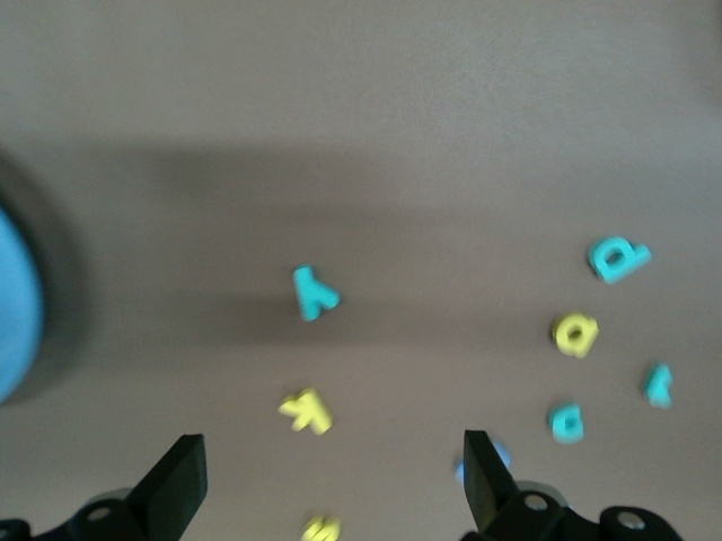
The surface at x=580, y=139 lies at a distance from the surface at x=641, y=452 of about 0.244 meters.
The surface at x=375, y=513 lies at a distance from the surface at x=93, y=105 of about 0.341 meters.
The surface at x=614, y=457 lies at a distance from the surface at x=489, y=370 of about 0.130 meters.
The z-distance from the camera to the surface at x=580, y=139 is 0.252 meters.
